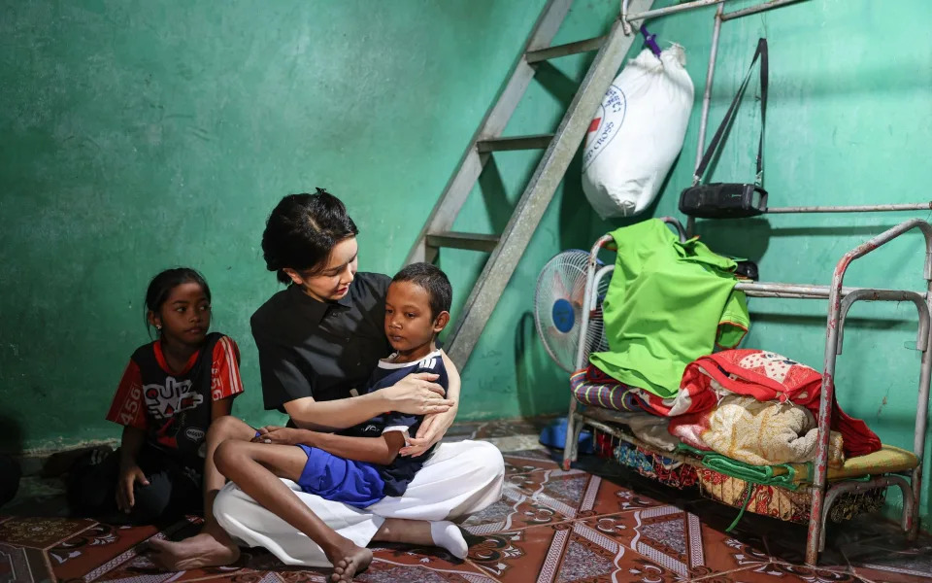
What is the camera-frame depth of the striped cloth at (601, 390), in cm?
294.3
